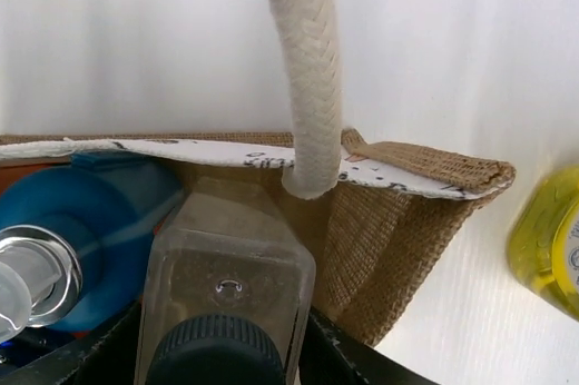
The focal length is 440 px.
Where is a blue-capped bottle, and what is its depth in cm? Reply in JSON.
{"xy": [61, 263], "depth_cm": 11.6}
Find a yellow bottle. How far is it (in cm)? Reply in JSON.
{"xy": [546, 243], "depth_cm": 24.9}
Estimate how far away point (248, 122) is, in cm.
26.3
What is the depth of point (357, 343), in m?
0.10
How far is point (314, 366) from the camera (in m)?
0.12
